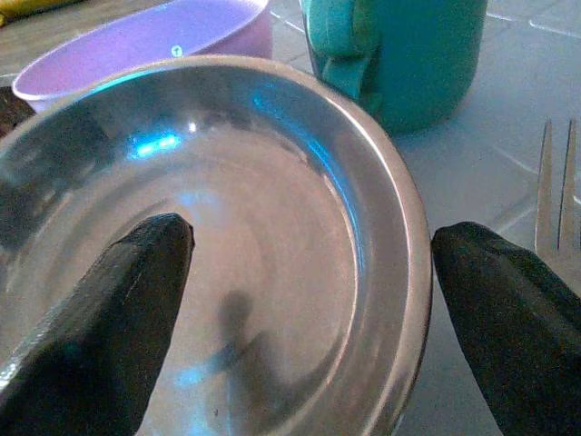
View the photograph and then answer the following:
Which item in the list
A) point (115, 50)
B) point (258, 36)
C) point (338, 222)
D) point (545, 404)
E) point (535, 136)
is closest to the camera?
point (545, 404)

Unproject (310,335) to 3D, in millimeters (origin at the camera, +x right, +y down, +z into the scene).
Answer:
(6, 36, 105)

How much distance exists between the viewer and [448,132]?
16.4 cm

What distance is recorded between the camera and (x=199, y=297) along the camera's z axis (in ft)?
0.417

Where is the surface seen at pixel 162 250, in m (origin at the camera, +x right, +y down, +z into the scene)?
(-0.028, 0.008, 0.080)

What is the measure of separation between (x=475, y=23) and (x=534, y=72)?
7.3 centimetres

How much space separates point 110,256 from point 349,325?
6.2 centimetres

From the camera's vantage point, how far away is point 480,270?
0.075m

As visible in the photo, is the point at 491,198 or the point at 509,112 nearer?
the point at 491,198

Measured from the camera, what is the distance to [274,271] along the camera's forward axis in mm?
124

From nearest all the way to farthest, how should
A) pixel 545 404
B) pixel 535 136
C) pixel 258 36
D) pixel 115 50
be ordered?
pixel 545 404
pixel 535 136
pixel 258 36
pixel 115 50

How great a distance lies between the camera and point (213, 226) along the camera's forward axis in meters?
0.140

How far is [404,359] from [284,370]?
0.137 feet

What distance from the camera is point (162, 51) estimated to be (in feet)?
0.767

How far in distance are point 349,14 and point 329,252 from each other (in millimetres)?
73

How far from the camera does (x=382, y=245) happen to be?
0.096m

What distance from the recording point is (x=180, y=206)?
149 mm

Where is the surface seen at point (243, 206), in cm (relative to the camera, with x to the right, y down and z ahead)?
(-1.7, -0.2, 13.7)

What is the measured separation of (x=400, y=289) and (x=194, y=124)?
11.9cm

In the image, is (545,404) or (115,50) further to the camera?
(115,50)

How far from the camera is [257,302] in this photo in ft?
0.393

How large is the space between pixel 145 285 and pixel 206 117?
0.105m

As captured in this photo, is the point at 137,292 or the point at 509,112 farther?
the point at 509,112
